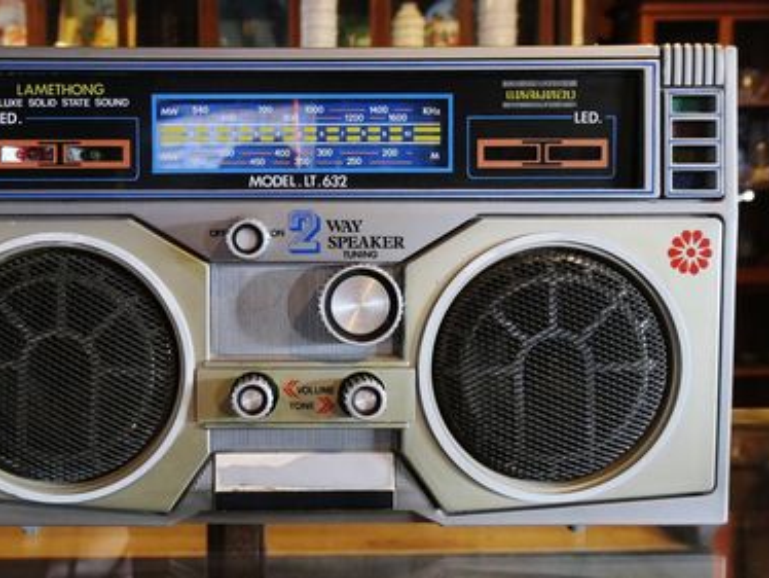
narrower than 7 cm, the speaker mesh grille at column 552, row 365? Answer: Nope.
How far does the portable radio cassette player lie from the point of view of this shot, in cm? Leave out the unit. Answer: 56.8
